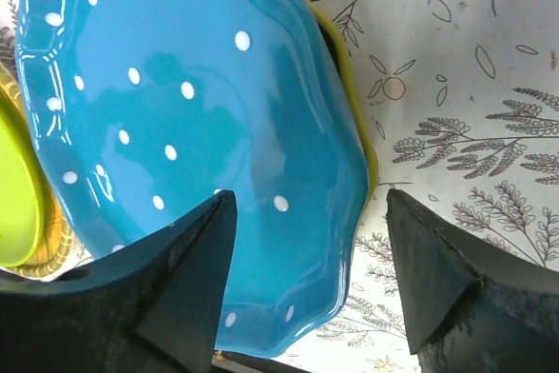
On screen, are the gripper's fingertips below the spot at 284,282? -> No.
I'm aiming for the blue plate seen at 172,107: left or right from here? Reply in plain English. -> Measured against the claw, the blue plate seen at 172,107 lies left.
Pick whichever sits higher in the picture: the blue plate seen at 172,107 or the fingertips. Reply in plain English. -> The blue plate seen at 172,107 is higher in the picture.
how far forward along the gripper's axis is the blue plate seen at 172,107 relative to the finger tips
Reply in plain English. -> Counting only the direction the gripper points, the blue plate seen at 172,107 is ahead of the jaw tips by 50 mm.
